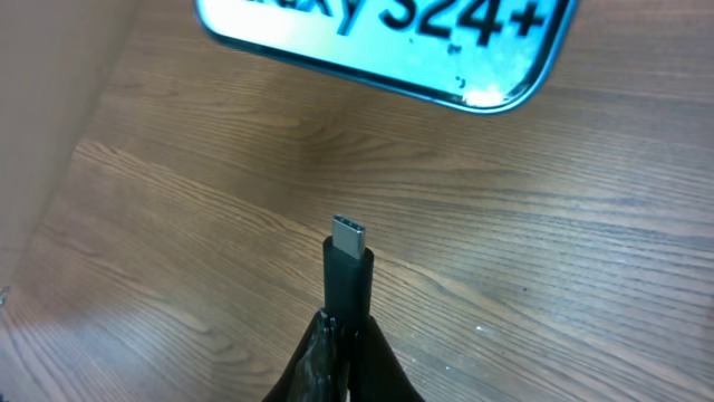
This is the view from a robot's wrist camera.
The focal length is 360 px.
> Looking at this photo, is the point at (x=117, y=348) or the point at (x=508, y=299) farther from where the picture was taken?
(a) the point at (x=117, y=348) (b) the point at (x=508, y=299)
(a) the point at (x=117, y=348)
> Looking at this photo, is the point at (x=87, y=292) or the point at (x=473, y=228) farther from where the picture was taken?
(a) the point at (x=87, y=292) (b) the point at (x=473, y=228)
(a) the point at (x=87, y=292)
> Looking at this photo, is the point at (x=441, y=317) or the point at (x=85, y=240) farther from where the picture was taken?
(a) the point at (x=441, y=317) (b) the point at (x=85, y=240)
(b) the point at (x=85, y=240)
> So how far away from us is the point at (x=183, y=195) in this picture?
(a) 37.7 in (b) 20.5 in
(b) 20.5 in
